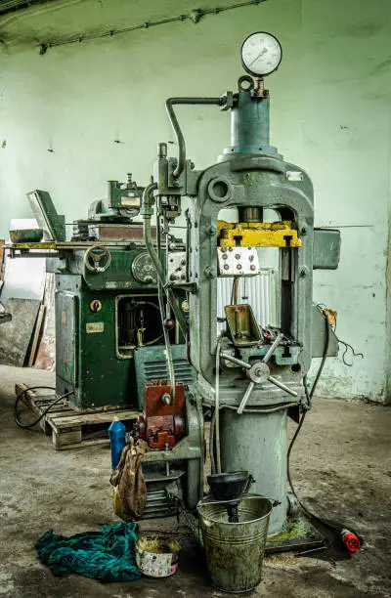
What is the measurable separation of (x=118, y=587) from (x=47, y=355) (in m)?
3.93

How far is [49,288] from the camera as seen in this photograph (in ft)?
19.7

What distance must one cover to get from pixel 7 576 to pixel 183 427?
0.86m

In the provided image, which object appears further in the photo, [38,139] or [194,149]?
[38,139]

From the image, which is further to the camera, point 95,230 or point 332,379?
point 332,379

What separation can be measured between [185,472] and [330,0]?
3.69m

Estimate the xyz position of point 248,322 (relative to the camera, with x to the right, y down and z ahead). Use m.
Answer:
(0.23, 0.10, 2.52)

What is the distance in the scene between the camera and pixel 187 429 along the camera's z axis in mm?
2357

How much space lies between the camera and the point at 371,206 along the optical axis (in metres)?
4.40

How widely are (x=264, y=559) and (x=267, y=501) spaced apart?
26 centimetres

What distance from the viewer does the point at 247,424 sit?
7.68 feet

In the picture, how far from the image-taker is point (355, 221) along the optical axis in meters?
4.46

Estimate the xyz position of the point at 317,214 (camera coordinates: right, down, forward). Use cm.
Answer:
(94, -65, 459)

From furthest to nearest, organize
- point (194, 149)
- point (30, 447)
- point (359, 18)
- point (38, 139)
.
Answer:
point (38, 139), point (194, 149), point (359, 18), point (30, 447)

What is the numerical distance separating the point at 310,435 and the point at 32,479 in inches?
68.1

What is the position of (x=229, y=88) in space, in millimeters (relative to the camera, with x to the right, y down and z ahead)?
(281, -1754, 4945)

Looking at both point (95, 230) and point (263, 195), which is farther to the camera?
point (95, 230)

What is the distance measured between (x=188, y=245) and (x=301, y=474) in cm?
148

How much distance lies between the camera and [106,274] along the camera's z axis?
360 centimetres

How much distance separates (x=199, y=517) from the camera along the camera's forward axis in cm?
215

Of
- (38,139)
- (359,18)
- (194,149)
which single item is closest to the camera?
(359,18)

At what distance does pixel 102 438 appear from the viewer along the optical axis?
3658mm

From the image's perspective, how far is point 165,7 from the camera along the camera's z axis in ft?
17.0
